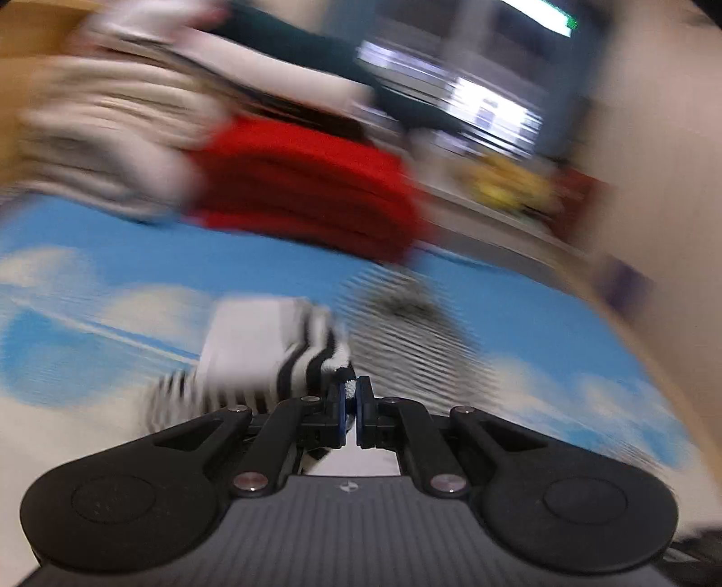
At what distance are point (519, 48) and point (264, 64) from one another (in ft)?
6.39

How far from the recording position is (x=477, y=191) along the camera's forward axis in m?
1.30

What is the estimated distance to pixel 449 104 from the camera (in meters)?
1.79

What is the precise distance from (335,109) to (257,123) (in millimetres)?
184

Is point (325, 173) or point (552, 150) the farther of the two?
point (552, 150)

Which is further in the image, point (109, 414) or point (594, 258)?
point (594, 258)

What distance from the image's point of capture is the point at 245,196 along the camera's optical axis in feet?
2.28

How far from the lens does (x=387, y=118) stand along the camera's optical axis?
2.746ft

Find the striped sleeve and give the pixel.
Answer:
(311, 357)

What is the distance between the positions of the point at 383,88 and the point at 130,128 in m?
0.66

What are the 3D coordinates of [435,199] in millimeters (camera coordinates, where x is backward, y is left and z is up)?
(-1259, -324, 411)

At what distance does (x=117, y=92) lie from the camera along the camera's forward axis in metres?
0.55

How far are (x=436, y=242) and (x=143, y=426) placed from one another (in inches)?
38.25

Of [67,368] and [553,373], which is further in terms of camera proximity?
[553,373]

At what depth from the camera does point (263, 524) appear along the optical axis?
4.7 cm

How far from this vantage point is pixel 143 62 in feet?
1.77

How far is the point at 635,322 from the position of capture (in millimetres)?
1164

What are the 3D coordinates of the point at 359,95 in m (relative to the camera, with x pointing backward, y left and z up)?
(-0.686, -0.015, 0.490)
